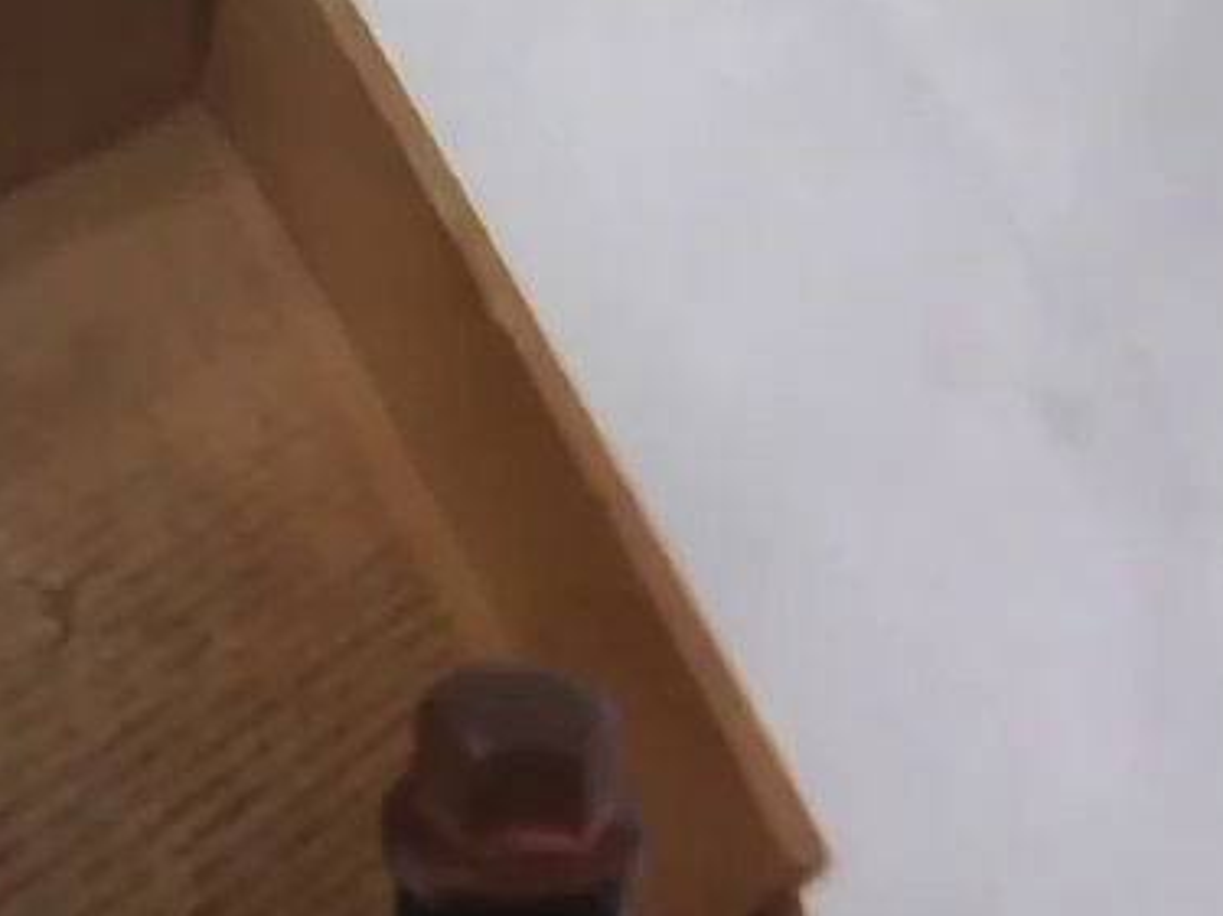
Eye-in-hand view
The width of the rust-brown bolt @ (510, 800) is 1.4 centimetres.
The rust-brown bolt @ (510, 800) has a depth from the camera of 10.0 centimetres.
